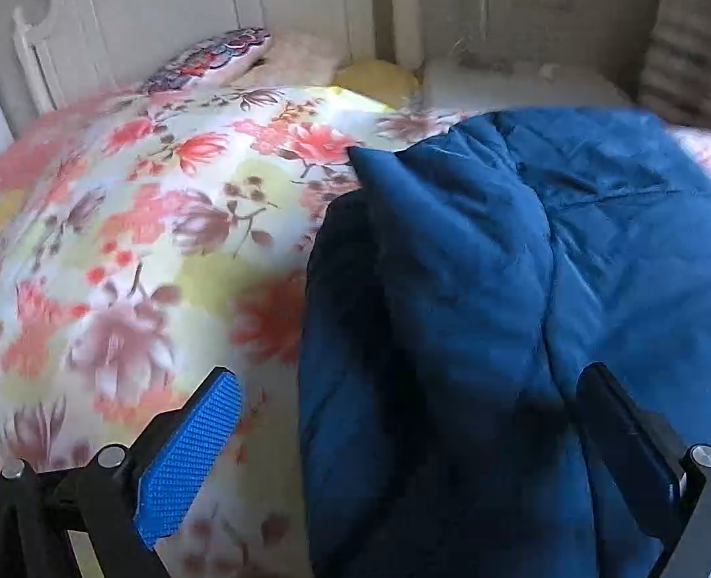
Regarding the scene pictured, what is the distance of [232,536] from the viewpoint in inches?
7.37

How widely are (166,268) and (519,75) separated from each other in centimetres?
94.7

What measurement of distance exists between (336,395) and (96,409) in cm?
17.0

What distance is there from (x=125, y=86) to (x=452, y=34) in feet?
3.44

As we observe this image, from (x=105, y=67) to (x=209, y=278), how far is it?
4.427 ft

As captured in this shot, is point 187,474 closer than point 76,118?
Yes

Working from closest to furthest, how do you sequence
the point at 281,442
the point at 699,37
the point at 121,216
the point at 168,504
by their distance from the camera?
the point at 168,504 < the point at 281,442 < the point at 121,216 < the point at 699,37

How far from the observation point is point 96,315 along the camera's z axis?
0.24m

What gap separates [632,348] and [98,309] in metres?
0.30

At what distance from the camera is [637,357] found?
0.340 ft

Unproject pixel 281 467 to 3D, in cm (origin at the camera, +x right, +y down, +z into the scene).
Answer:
(-4.3, 9.9, 20.9)

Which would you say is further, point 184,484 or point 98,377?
point 98,377

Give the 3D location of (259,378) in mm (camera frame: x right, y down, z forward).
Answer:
(-61, 57, 249)

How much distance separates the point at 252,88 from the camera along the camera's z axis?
455mm

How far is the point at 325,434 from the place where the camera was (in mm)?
141

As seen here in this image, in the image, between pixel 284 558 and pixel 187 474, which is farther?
pixel 284 558

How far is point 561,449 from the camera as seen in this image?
0.321ft

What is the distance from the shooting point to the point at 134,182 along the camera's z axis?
329 mm

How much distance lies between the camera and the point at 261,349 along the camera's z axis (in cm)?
26.3

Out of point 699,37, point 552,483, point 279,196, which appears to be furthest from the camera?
point 699,37

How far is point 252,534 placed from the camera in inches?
7.32

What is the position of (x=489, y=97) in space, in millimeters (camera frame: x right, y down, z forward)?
(287, -419, 787)

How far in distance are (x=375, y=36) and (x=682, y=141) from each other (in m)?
0.85
